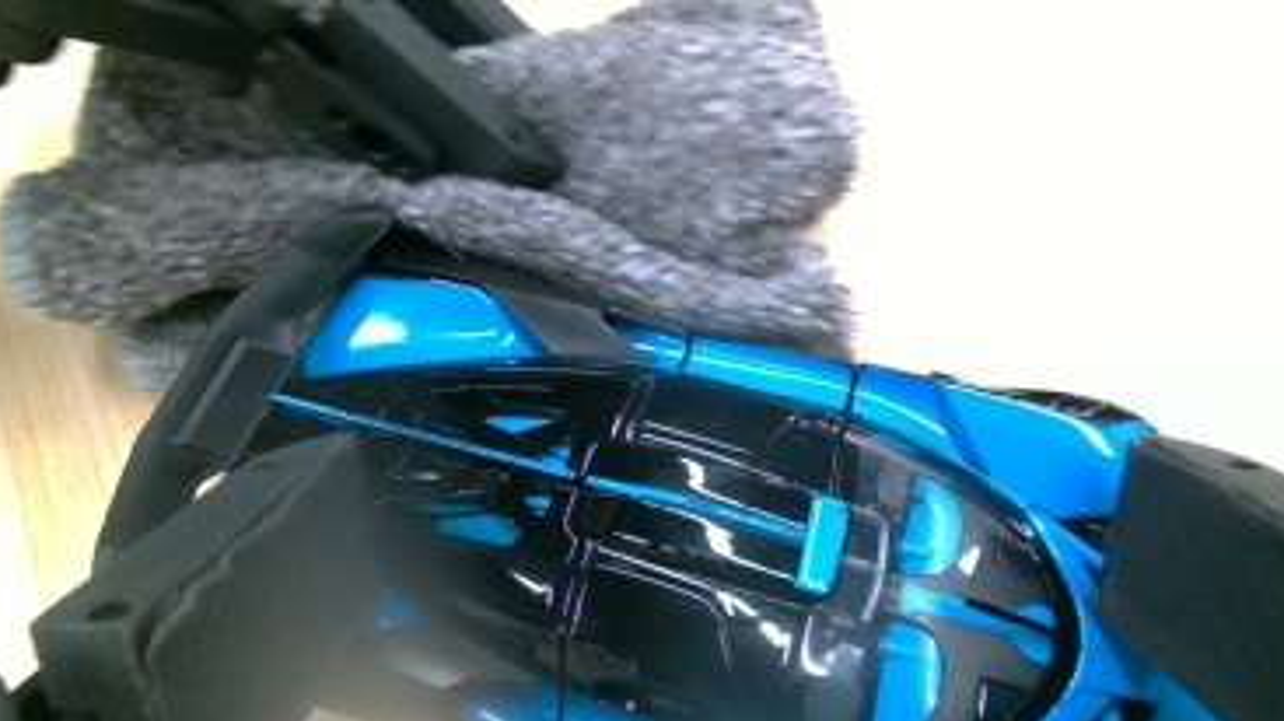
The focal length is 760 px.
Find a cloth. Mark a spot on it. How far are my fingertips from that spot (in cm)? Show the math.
Where the fingertips would meet: pixel (727, 463), depth: about 11.2 cm
Cloth: pixel (680, 96), depth: about 10.9 cm
Forward = object depth - fingertip depth = 10.9 - 11.2 = -0.3 cm
Right of the fingertips: about -0.7 cm
Down from the fingertips: about -5.3 cm
Distance = sqrt(forward^2 + right^2 + down^2) = sqrt((-0.3)^2 + (-0.7)^2 + (-5.3)^2) = 5.4 cm
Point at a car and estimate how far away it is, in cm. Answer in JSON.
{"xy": [736, 558], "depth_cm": 8.6}
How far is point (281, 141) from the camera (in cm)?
11.9
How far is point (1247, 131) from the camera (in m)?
0.16
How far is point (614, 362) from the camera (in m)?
0.10
